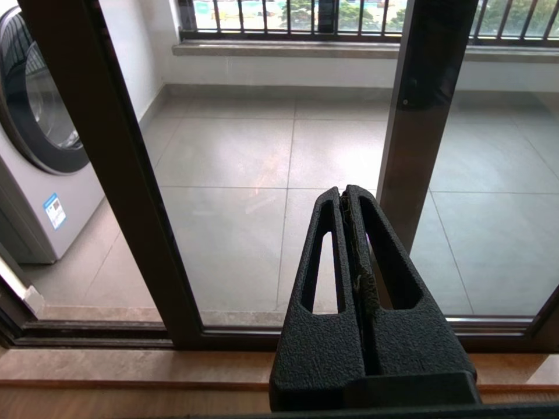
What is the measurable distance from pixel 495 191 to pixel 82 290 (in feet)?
3.955

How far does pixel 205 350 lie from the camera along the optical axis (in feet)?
3.365

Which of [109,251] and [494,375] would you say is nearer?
[494,375]

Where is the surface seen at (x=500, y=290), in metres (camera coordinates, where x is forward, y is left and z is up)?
(0.809, -0.510, -0.186)

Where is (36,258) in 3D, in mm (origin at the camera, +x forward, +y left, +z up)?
(1269, 779, -159)

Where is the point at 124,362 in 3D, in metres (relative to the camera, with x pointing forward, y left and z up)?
(1.003, 0.400, -0.400)

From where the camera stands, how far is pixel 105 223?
1.431m

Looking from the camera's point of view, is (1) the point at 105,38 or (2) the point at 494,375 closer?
(1) the point at 105,38

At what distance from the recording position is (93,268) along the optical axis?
128.9 centimetres

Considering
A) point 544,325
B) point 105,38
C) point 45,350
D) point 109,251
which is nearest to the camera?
point 105,38

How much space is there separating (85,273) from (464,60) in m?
1.257

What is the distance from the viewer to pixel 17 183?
3.521 ft

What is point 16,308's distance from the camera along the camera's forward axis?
1084 mm

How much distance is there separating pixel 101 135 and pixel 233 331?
0.606 m

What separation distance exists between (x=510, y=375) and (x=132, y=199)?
986 millimetres

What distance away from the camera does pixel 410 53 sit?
49.3 cm

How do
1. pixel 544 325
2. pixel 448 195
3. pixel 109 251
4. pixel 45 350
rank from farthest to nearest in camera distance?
1. pixel 109 251
2. pixel 45 350
3. pixel 544 325
4. pixel 448 195

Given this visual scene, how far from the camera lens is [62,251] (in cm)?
128.4

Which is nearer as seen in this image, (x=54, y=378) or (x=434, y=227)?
(x=434, y=227)

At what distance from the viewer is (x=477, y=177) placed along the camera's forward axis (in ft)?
1.978

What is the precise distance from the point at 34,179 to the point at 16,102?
0.219 metres

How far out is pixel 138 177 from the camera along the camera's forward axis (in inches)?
25.74

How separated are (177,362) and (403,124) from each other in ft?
2.712
